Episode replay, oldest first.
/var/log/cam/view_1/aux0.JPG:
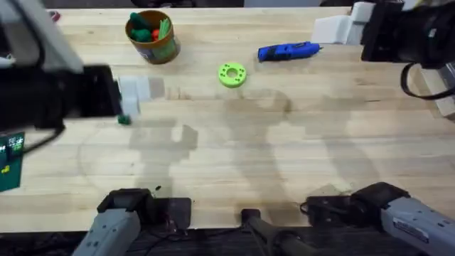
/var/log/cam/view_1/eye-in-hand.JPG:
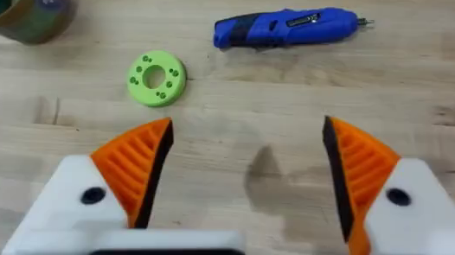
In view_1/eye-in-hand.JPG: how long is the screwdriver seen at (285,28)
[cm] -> around 22.3 centimetres
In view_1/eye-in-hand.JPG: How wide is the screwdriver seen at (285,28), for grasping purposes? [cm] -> around 5.0 centimetres
